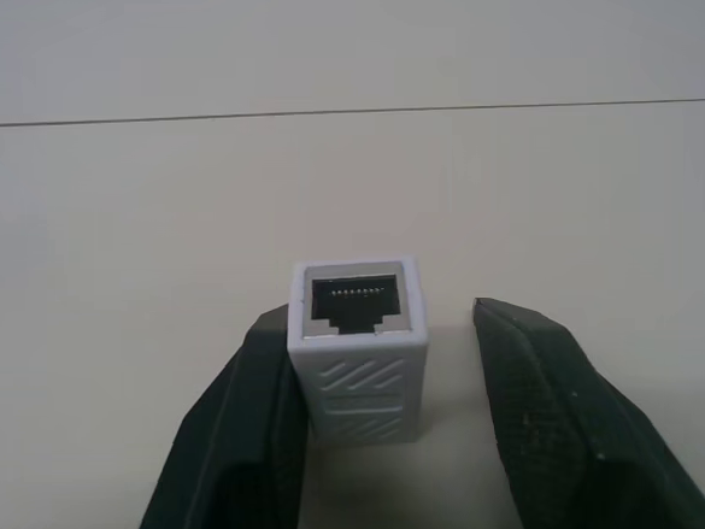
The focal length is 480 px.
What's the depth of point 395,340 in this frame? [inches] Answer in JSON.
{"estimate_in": 2.8}
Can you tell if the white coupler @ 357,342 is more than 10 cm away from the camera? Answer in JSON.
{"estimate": false}
